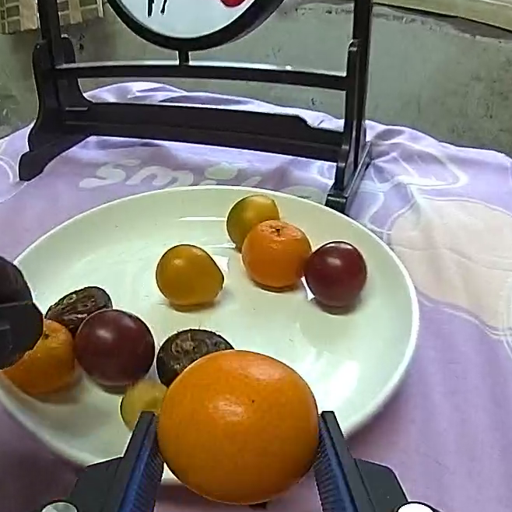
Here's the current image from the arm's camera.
If this were one lens of a stereo pair, which would show the larger disparity between left and right images: the orange at (238,418) or the dark fruit at (113,340)? the orange
Of the orange at (238,418) or the dark fruit at (113,340), which would a left-moving sweep hit last? the dark fruit
If the orange at (238,418) is towed to the right on screen, is it being pulled toward the dark fruit at (113,340)? no
For someone standing behind the camera and looking the same way, is the white plate at (355,355) to their right or left? right
If the camera focused exactly on the dark fruit at (113,340), would the orange at (238,418) be blurred because it lies behind the focus or in front of the focus? in front of the focus
